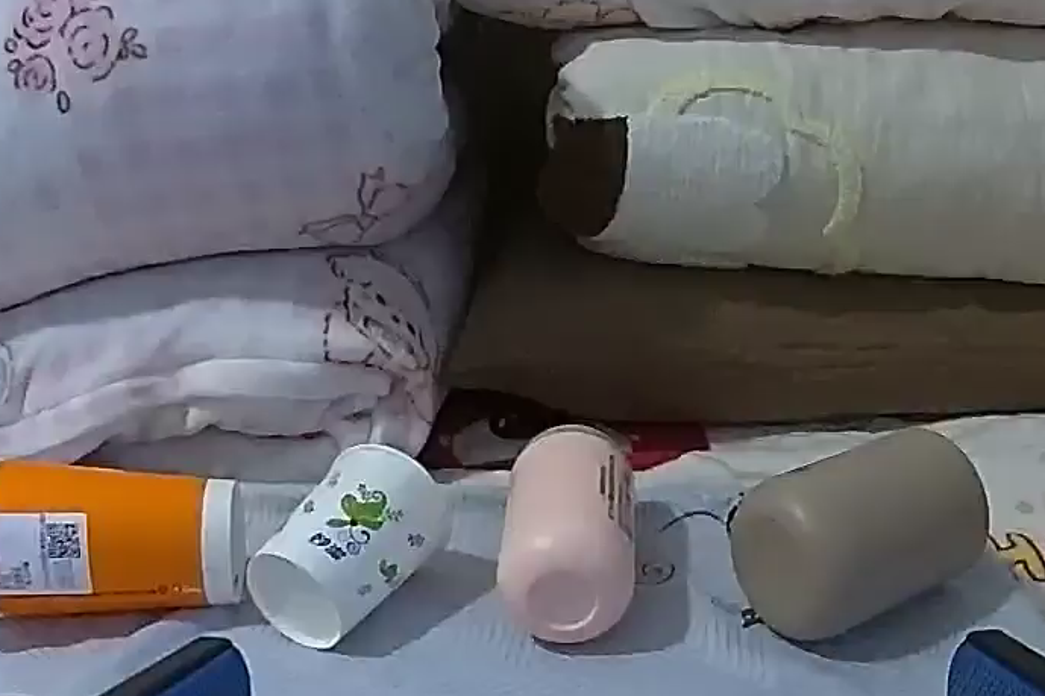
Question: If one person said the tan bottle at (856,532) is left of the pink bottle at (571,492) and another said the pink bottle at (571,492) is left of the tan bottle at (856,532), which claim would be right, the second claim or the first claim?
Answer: the second claim

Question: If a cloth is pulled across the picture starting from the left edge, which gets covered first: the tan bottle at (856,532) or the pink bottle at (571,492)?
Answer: the pink bottle

